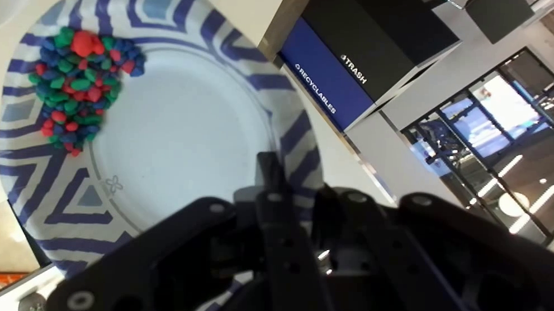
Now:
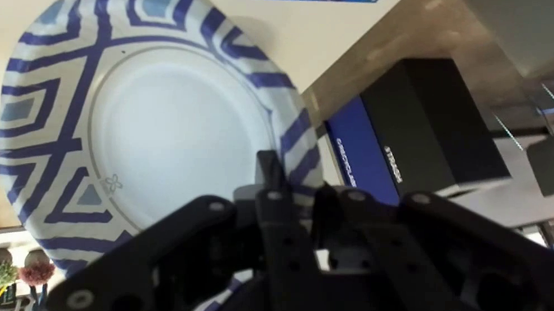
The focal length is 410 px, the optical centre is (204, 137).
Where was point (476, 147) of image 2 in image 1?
[419, 21]
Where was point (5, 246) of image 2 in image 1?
[34, 290]
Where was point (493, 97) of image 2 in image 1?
out of view
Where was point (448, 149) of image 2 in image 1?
[397, 37]
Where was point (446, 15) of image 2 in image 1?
out of view
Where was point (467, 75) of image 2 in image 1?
out of view
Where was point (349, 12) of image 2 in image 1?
out of view
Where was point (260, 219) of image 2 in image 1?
on the gripper
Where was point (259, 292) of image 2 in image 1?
on the gripper
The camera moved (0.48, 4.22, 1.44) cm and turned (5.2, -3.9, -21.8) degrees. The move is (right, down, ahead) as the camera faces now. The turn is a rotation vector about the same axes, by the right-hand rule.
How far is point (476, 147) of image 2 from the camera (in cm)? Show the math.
In image 1: (419, 21)
Lens distortion: small
Without the rotation = (419, 21) rotated by (-5.2, 3.9, 21.8) degrees = (474, 151)
Parallax in y = 151 - 147 = 4 px, too small to triangulate
Depth by eye: about 217.1 cm
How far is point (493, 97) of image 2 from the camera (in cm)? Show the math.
In image 1: out of view, so can't triangulate
Depth by eye: about 321.2 cm
